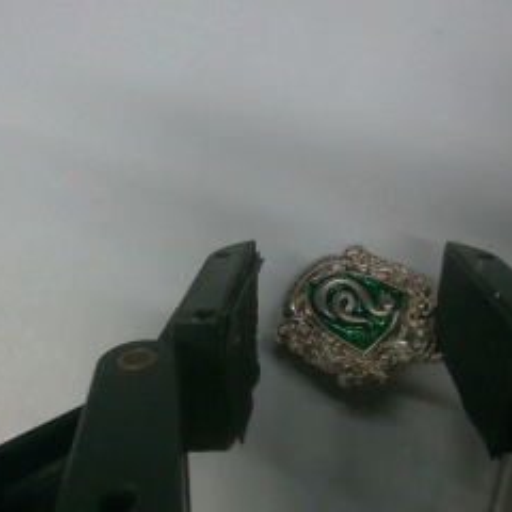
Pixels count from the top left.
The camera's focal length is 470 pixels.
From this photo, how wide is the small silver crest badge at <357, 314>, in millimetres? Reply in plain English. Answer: Side to side, the width of the small silver crest badge at <357, 314> is about 38 millimetres.
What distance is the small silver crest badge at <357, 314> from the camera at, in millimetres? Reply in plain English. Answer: Along the camera's viewing axis, the small silver crest badge at <357, 314> is 116 millimetres out.
